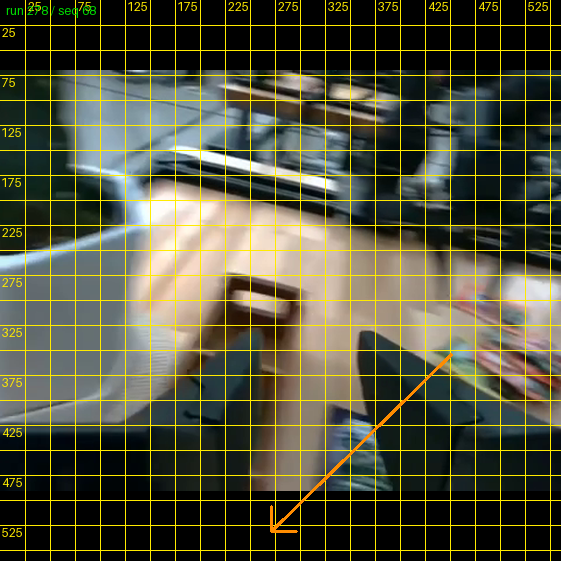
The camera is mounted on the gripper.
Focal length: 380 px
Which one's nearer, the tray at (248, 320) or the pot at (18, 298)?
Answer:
Depth-wise, of the tray at (248, 320) and the pot at (18, 298), the nearer is the pot.
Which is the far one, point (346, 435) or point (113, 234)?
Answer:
Looking at point (346, 435) and point (113, 234), the one further back is point (346, 435).
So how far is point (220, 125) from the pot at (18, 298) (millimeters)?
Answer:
The segment joining point (220, 125) and the pot at (18, 298) has a length of 4271 millimetres.
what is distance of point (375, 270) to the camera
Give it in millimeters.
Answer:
Seen from the camera, point (375, 270) lies at a depth of 503 millimetres.
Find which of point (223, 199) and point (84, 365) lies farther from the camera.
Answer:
As for point (223, 199) and point (84, 365), the farther away is point (223, 199).
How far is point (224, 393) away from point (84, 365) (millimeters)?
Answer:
The distance of point (224, 393) from point (84, 365) is about 199 millimetres.
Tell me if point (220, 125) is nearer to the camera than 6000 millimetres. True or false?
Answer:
True.
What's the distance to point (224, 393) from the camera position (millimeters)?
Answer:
The depth of point (224, 393) is 67 millimetres.
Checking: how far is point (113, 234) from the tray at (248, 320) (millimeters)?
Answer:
The Euclidean distance from point (113, 234) to the tray at (248, 320) measures 168 millimetres.
